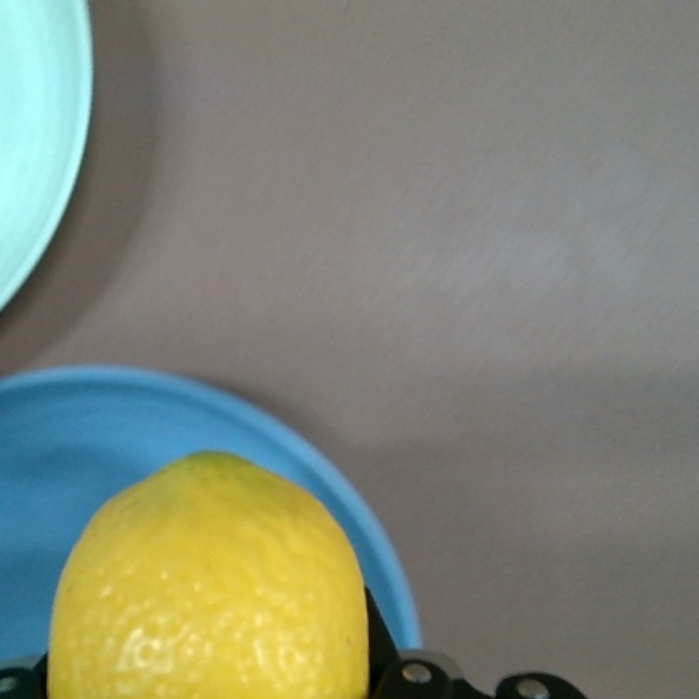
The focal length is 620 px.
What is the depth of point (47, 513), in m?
0.20
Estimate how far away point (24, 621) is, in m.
0.20
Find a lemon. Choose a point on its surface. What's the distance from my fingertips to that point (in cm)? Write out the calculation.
Where the fingertips would meet: at (234, 610), depth ≈ 16.4 cm
Lemon: at (209, 615), depth ≈ 9.6 cm
Ahead = object depth - fingertip depth = 9.6 - 16.4 = -6.8 cm
Right of the fingertips ≈ 0.1 cm
Down from the fingertips ≈ -2.4 cm
Straight-line distance = sqrt(ahead^2 + right^2 + down^2) = sqrt((-6.8)^2 + 0.1^2 + (-2.4)^2) = 7.2 cm
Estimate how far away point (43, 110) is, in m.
0.18
